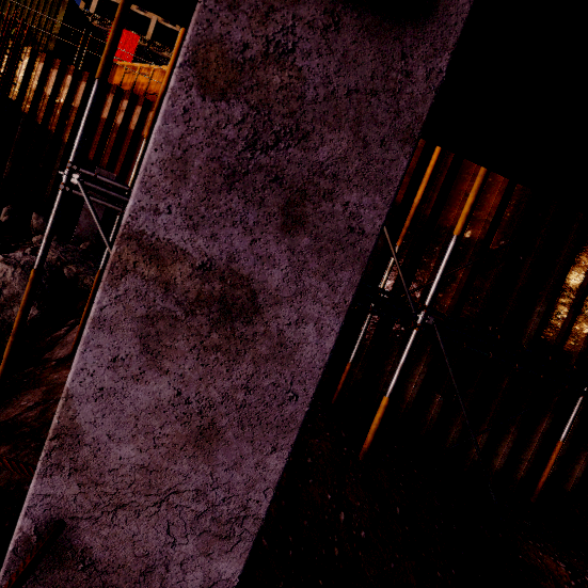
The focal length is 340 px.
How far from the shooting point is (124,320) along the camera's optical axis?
0.82m

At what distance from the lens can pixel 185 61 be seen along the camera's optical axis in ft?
2.65

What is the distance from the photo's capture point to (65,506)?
0.83 meters

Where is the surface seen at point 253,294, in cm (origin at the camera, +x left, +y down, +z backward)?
(10, 0, -86)

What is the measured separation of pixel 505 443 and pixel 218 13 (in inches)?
285

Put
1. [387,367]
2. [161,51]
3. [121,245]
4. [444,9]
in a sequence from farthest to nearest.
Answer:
[161,51] > [387,367] > [444,9] > [121,245]

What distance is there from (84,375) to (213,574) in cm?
65

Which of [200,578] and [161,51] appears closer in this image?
[200,578]

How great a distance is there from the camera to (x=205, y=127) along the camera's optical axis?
823mm

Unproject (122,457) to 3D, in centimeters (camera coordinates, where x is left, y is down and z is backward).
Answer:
(44, 42, -84)

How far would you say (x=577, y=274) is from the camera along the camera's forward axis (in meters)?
5.99

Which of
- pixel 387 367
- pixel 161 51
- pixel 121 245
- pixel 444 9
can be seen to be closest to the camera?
pixel 121 245

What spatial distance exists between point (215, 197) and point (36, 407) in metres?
4.00

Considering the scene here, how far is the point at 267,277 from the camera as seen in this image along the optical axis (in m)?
0.86

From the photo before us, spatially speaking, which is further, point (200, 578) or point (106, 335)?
point (200, 578)

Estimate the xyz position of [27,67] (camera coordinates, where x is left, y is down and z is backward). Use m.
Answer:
(9.25, -7.81, -11.81)

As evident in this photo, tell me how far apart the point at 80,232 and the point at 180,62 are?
1117cm

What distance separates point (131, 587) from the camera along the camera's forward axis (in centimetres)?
87

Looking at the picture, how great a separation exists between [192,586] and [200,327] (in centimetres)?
72

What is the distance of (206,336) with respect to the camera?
33.6 inches

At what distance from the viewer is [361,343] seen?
212 inches

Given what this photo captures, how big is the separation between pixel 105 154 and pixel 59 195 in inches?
428

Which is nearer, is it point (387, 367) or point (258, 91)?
point (258, 91)
